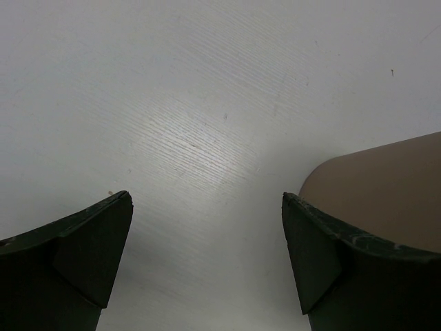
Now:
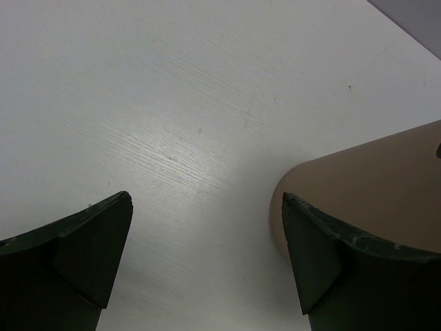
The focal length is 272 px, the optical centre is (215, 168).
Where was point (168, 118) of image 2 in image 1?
[192, 103]
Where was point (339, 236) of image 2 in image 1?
on the gripper
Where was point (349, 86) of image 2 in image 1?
[392, 70]
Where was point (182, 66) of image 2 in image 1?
[209, 47]
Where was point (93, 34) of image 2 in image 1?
[115, 11]
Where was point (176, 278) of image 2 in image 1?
[197, 271]
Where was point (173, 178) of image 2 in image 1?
[197, 167]
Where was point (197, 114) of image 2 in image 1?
[223, 99]
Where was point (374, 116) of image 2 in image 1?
[419, 104]
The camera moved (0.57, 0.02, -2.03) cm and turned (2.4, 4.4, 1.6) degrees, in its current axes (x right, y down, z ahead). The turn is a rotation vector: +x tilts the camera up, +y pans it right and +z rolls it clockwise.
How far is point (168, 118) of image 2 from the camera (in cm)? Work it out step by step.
Same point in image 1: (192, 103)
Lens distortion: small
Corrected for the turn = (192, 103) rotated by (-2.4, -4.4, -1.6) degrees = (169, 115)
Parallax in y = 115 - 118 = -3 px, too small to triangulate
Estimated depth ~ 32.9 cm
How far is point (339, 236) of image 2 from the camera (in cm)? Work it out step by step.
Same point in image 1: it moves with the camera, so can't triangulate
Estimated depth ~ 8.5 cm
